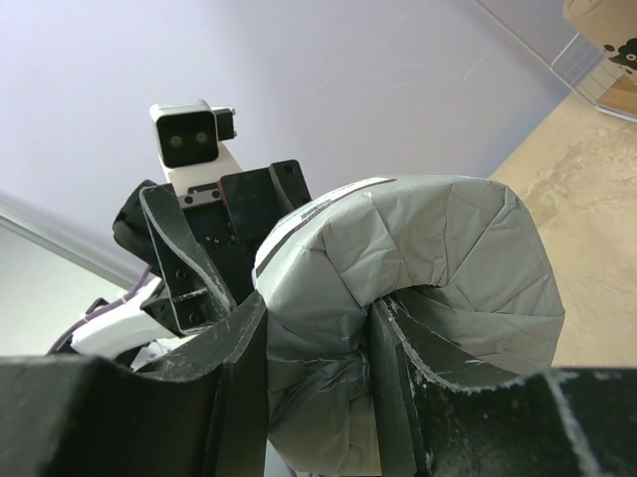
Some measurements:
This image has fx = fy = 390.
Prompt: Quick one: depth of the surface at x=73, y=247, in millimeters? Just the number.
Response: 795

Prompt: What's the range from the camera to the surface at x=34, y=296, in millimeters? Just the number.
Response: 1991

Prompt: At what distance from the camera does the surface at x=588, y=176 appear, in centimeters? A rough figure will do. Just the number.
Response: 42

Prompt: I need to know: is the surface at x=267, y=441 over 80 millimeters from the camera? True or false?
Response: True

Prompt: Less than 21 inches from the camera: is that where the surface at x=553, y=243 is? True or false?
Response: True

